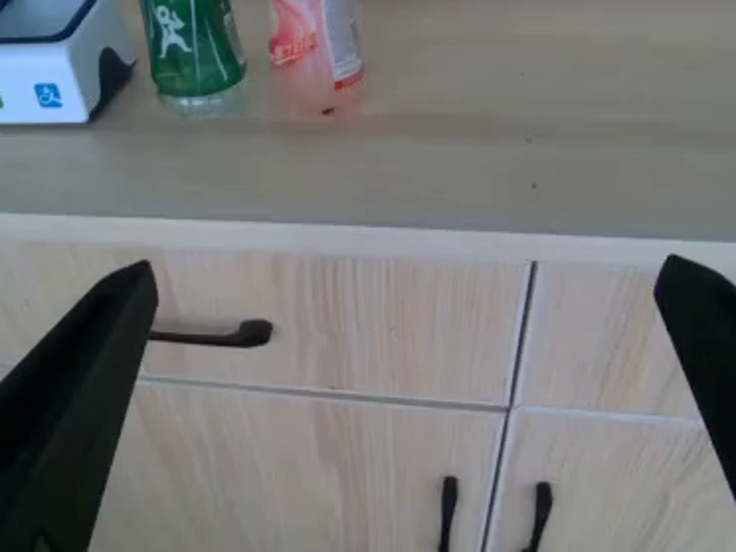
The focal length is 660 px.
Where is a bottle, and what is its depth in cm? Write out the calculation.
Position in the image: (315, 52)
Opposite edges: (272, 34), (356, 26)
Apparent span = sqrt((356 - 272)**2 + (34 - 26)**2) = 84 px
Actual span ~ 5.6 cm
Depth = focal length * actual span / apparent span = 660 * 5.6 / 84 = 44.0 cm
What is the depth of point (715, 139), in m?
0.426
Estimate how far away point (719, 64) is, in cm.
49.7
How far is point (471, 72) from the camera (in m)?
0.509
